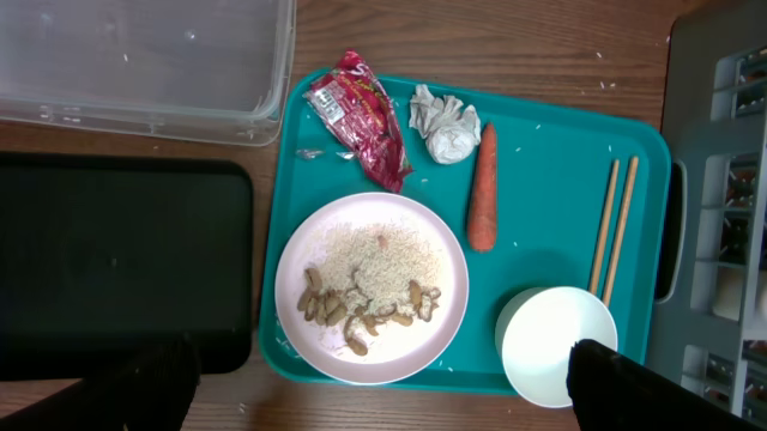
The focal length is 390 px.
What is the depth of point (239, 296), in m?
0.371
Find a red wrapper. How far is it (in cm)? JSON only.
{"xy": [348, 97], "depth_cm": 36.7}
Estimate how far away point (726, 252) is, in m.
0.361
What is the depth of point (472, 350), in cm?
40.9
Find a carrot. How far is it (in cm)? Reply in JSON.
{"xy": [483, 207], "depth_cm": 38.2}
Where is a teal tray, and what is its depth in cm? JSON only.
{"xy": [555, 156], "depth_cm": 41.6}
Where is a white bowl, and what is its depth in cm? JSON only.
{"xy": [555, 316], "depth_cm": 39.7}
